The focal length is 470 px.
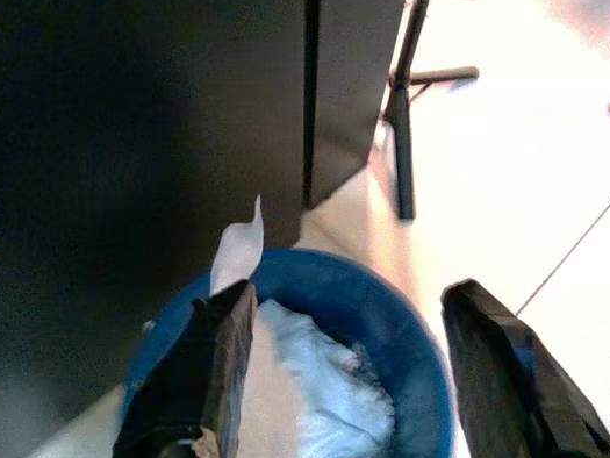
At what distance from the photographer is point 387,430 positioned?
0.506 metres

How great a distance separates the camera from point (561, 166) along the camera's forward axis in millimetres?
811

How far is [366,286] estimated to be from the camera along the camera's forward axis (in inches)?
17.82

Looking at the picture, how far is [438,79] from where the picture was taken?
0.867 m

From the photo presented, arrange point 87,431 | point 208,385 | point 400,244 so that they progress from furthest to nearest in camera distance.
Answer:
point 400,244
point 87,431
point 208,385

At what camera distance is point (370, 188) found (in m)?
0.796

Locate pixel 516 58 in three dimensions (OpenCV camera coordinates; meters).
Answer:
(0.400, -0.321, 0.903)

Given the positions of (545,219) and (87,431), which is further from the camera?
(545,219)

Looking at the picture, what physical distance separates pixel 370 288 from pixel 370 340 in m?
0.103

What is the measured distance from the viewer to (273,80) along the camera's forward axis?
44.6 centimetres

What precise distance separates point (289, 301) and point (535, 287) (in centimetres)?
41.5

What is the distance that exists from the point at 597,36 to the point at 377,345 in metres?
0.805

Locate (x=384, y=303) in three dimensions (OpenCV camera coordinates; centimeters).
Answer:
(7.6, 7.2, 45.2)

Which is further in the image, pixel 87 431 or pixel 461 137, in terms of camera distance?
pixel 461 137

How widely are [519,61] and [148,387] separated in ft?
3.262

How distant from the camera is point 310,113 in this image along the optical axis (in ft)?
1.820

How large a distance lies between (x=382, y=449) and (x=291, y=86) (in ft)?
1.274

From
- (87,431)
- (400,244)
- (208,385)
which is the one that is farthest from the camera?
(400,244)

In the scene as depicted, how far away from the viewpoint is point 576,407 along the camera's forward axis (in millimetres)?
68

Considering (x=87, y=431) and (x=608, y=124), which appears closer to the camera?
(x=87, y=431)

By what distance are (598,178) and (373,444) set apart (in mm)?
610

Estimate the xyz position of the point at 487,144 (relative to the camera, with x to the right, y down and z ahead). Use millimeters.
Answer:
(318, -146, 829)

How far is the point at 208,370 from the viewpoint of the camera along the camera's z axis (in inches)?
2.86
